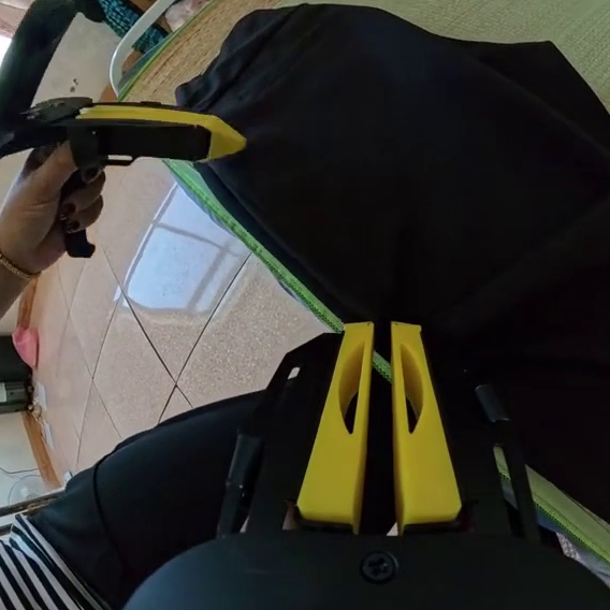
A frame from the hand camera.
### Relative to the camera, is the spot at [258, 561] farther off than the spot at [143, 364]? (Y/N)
N.

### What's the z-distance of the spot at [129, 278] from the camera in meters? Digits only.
1.49

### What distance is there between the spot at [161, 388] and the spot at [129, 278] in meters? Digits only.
0.62

